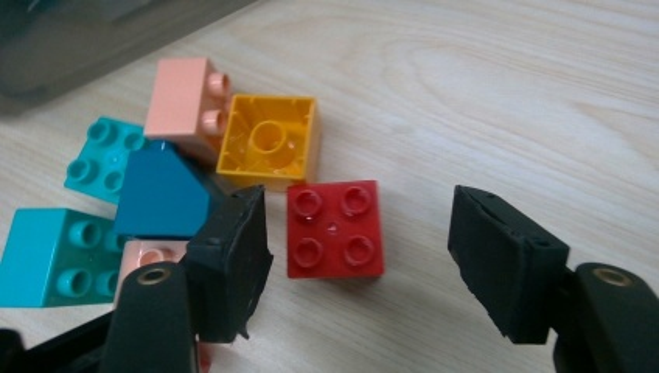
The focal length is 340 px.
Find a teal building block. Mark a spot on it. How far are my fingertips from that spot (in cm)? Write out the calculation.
Where the fingertips would meet: pixel (355, 205), depth ≈ 11.2 cm
Teal building block: pixel (61, 263), depth ≈ 10.9 cm
Ahead = object depth - fingertip depth = 10.9 - 11.2 = -0.3 cm
Right of the fingertips ≈ -9.6 cm
Down from the fingertips ≈ 1.9 cm
Total distance = sqrt(ahead^2 + right^2 + down^2) = sqrt((-0.3)^2 + (-9.6)^2 + 1.9^2) = 9.8 cm
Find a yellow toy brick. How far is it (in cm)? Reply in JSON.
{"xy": [268, 153], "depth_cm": 12.0}
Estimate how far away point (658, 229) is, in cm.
11.9
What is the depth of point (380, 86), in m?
0.148
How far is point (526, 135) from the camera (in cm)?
13.4
